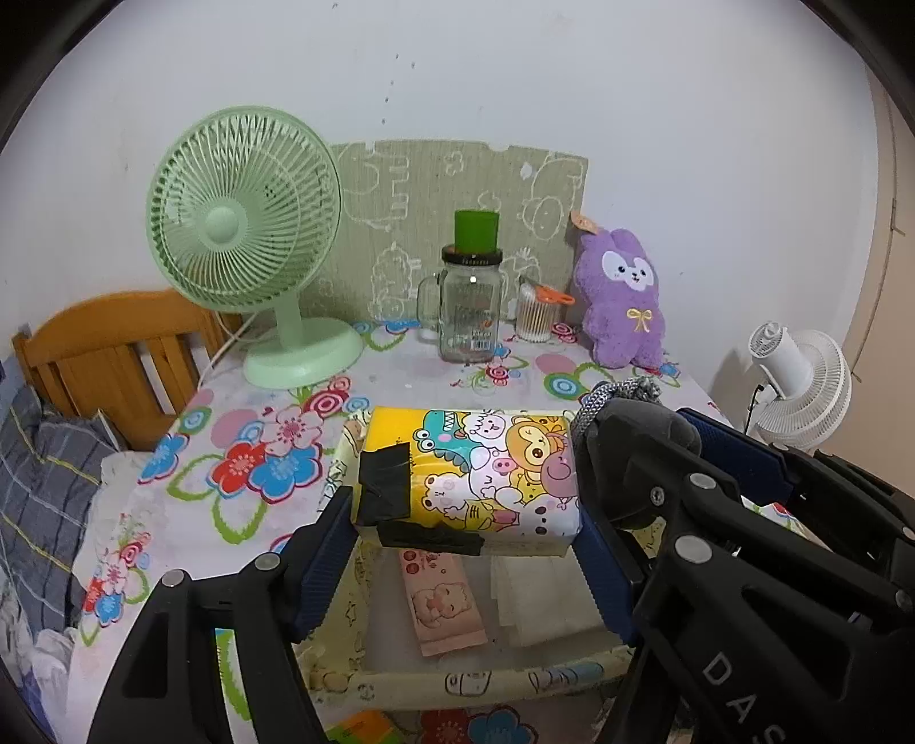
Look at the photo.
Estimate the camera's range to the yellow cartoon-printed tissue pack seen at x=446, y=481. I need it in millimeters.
112 mm.
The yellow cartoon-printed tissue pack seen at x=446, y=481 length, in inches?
3 in.
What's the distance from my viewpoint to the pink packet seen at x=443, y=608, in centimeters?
19 cm.
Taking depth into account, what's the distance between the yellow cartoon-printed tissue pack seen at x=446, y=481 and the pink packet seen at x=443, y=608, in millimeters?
125 mm.
